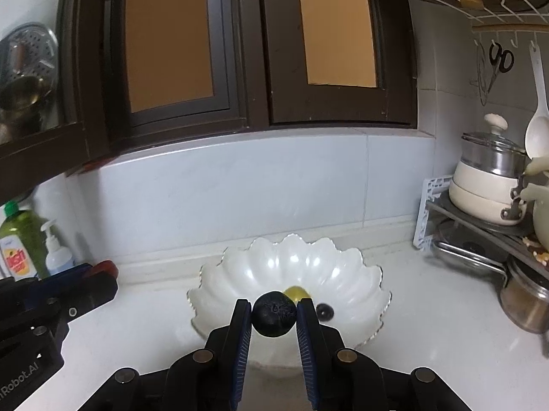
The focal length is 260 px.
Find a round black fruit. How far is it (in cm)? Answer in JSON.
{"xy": [274, 313], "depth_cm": 11.6}
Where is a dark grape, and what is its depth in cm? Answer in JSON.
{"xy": [326, 310], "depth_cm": 36.5}
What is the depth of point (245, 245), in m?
0.513
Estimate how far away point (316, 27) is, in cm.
40.8
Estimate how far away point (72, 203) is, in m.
0.400
